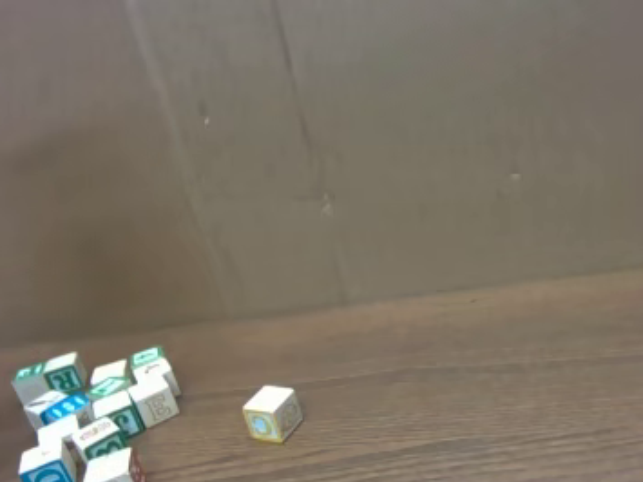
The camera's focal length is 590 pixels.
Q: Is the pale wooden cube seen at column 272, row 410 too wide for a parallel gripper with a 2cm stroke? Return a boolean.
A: true
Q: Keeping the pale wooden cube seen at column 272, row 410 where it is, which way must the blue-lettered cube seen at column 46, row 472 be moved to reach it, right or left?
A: right
